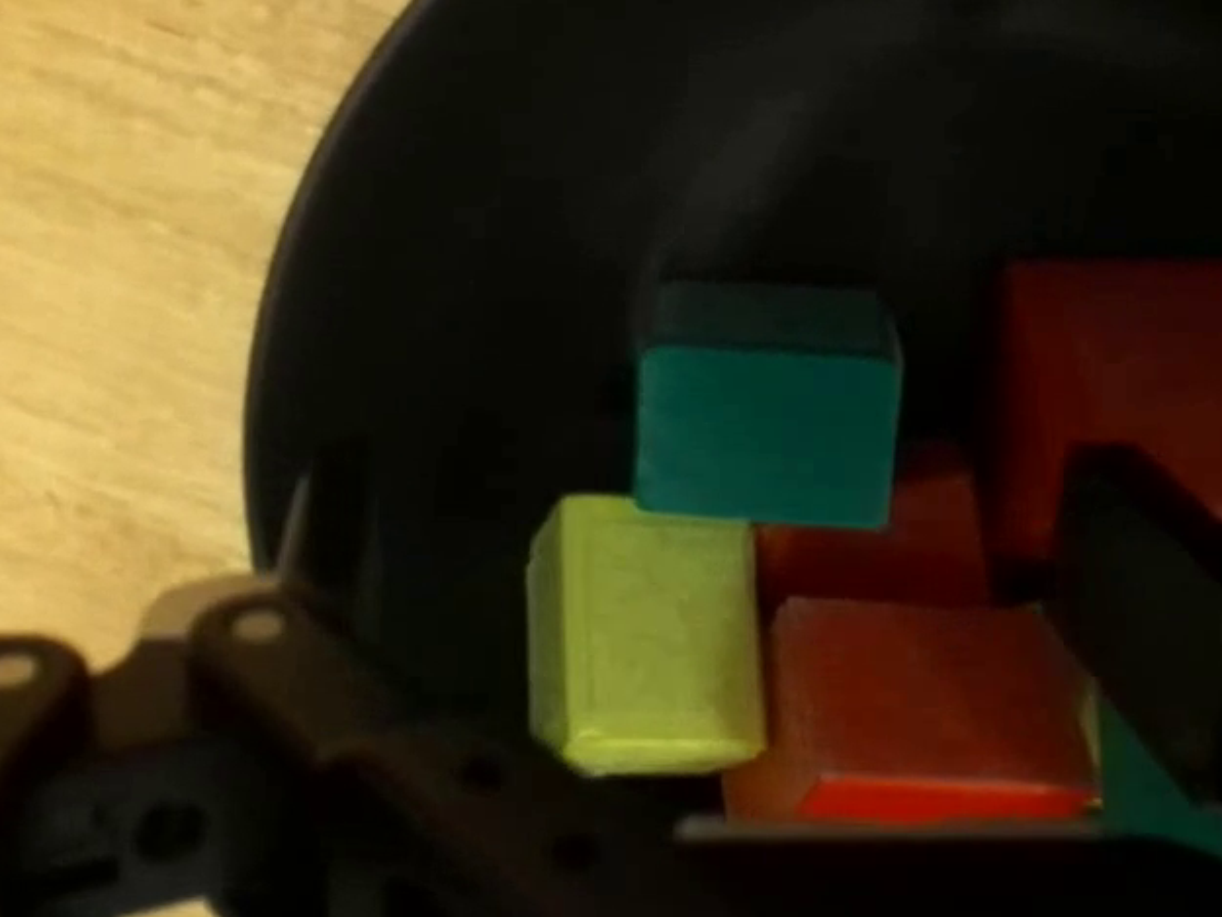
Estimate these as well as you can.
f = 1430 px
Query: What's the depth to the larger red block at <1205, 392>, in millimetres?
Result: approx. 178 millimetres
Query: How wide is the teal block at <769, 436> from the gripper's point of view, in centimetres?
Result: approx. 3.4 centimetres
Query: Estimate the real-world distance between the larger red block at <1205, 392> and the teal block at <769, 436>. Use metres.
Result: approx. 0.053 metres
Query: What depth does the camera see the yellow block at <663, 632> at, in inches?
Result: approx. 7.5 inches
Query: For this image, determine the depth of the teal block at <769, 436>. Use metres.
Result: approx. 0.189 metres
